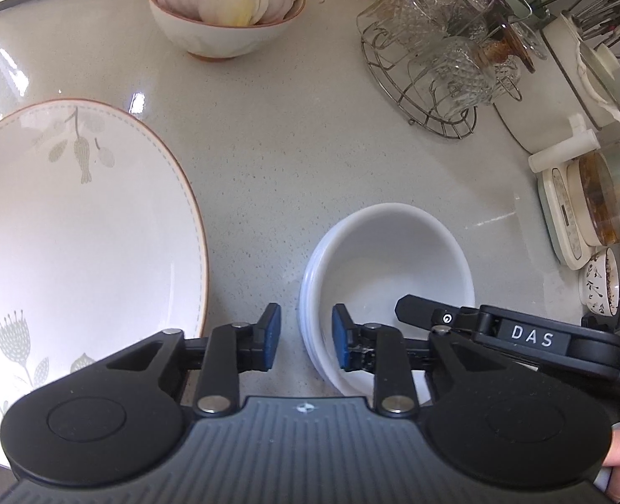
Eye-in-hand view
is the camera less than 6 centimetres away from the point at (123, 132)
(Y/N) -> N.
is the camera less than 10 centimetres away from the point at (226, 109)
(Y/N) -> N.
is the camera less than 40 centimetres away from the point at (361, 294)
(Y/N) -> Y.
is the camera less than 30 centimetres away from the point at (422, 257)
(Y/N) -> Y.
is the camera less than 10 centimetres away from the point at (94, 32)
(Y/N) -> N.
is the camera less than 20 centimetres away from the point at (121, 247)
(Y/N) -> Y.
